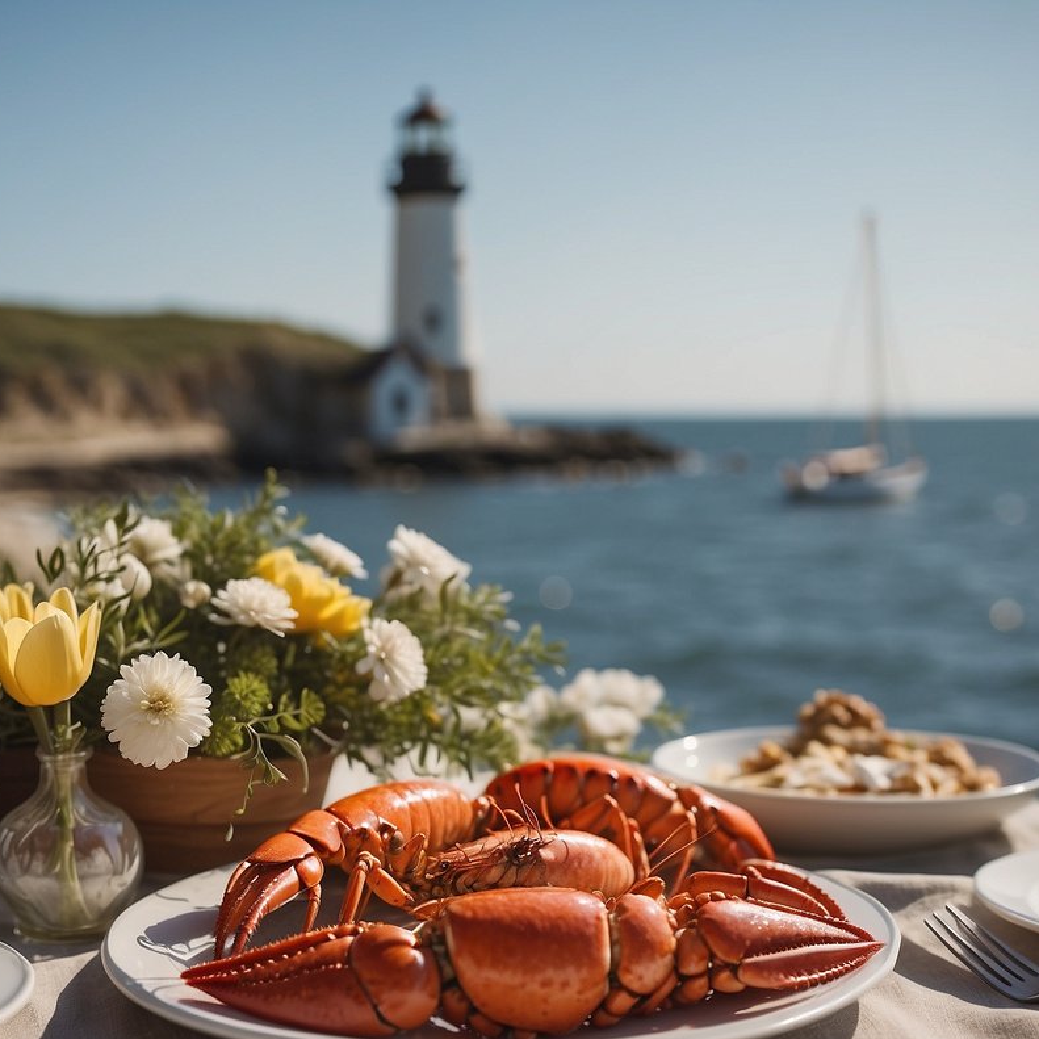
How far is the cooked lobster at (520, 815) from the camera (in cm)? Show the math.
Endpoints: (221, 896), (751, 815)
Real size: about 26.7 cm
Apparent size = sqrt((751 - 221)^2 + (896 - 815)^2) = 536 px
Focal length: about 1640 px
Depth = focal length * real size / apparent size = 1640 * 26.7 / 536 = 81.7 cm
